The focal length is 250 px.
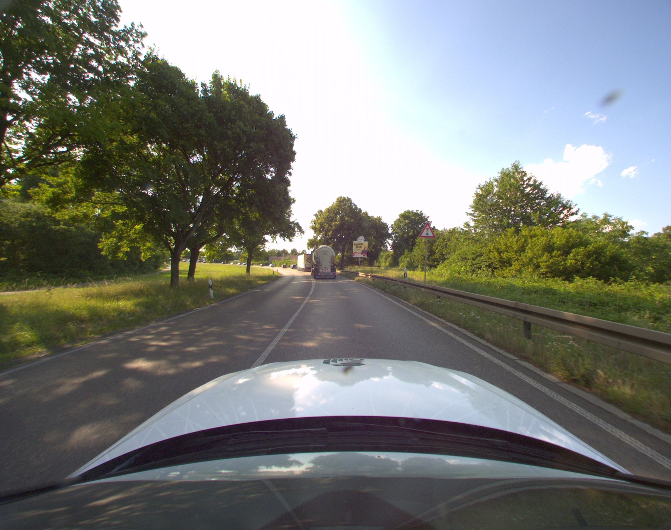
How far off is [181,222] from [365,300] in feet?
41.0

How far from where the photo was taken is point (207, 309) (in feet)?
31.9

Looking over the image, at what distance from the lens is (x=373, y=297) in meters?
11.9

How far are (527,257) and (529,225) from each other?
613 cm

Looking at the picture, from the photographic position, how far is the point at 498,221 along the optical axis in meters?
19.7

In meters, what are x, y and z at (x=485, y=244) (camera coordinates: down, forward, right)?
(-1.54, 20.61, 11.91)

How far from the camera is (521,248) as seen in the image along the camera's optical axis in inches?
674

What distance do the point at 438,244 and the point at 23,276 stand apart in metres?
42.5

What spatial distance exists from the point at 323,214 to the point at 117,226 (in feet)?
122

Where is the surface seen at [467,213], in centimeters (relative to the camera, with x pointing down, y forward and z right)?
(-426, 2180, 1104)

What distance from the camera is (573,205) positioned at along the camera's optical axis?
1794 centimetres

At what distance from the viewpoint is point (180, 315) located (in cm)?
871

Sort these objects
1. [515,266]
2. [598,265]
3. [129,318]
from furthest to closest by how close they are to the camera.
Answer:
[515,266], [598,265], [129,318]

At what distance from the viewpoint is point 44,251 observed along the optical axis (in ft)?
81.8

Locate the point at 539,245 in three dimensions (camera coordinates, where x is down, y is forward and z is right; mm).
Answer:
(-1151, 16102, 12780)

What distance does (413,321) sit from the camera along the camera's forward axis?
6692mm

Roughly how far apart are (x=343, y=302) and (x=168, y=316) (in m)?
6.32

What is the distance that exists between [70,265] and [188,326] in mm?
33505

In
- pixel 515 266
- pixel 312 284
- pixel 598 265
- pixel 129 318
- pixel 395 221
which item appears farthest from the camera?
pixel 395 221

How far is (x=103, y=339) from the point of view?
5.78 meters

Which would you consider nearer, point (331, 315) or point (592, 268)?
point (331, 315)

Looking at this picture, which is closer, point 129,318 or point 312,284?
point 129,318

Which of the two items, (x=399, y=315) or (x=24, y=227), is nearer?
(x=399, y=315)
